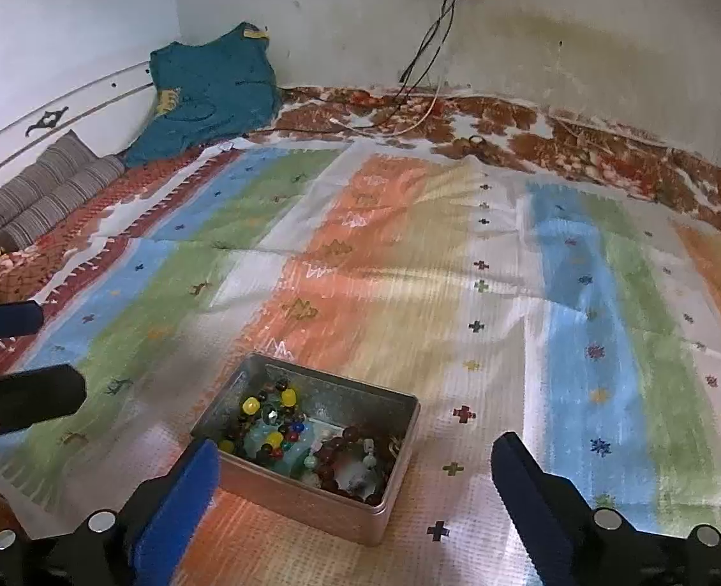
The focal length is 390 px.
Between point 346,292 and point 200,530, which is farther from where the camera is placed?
point 346,292

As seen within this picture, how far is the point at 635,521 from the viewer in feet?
0.723

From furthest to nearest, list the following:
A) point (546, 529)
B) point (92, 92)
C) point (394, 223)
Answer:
point (92, 92), point (394, 223), point (546, 529)

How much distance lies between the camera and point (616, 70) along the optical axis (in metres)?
0.759

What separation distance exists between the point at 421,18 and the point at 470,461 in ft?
3.550

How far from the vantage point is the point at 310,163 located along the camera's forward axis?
74.2 centimetres

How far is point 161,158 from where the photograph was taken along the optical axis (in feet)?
2.784

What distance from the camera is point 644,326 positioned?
1.295 ft

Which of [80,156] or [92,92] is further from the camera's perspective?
[92,92]

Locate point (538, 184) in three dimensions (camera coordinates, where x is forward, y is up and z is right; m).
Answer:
(0.687, 0.218, 0.341)

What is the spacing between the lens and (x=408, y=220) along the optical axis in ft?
1.871

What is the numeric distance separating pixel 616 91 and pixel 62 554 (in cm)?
122.4

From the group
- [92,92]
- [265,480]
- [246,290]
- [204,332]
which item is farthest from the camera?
[92,92]

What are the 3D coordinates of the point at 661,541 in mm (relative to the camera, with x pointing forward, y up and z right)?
(55, -54, 70)

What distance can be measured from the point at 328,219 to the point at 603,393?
43.0 cm

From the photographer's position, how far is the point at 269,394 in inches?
12.00

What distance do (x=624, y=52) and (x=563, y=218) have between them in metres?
0.650

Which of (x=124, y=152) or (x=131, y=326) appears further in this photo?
(x=124, y=152)

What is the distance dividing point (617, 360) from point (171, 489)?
430mm

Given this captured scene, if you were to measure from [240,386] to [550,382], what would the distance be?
0.284 m

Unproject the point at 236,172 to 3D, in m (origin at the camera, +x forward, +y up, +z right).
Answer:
(0.737, 0.248, -0.247)

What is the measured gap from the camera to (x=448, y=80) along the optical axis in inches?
38.42

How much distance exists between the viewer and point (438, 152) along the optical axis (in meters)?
0.790
